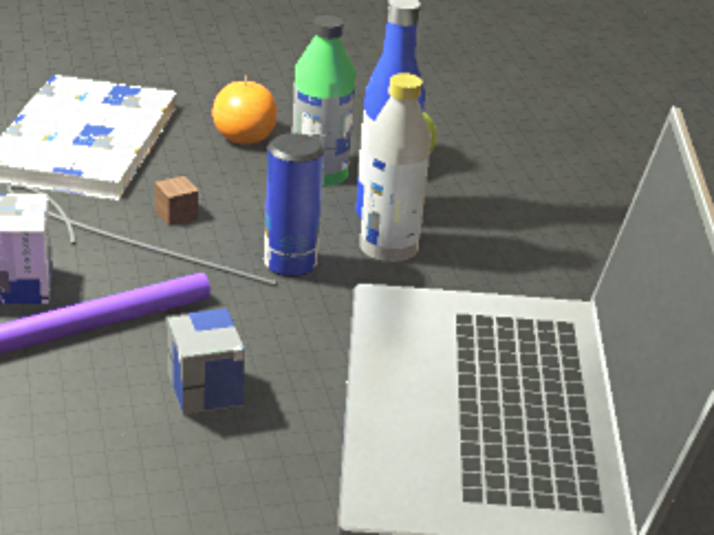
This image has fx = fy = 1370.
Prompt: Depth estimate for the surface at (679, 390), please. Report lengths in cm. Round it.
Response: 102 centimetres.

Prompt: In this photo, does the surface at (126, 139) lie less than 100 centimetres from the point the shot was taken from? (yes/no)
Response: No.

Prompt: Are the camera and the book seen at (80, 137) separated by more than 99 centimetres? (yes/no)
Response: Yes.

Prompt: From the camera, how far is the block seen at (177, 201)? Report lengths in cm. Round it.
Response: 140 centimetres.

Prompt: Give the depth of the surface at (391, 421) relative to the camera. Report lengths in cm. Round it.
Response: 115 centimetres.

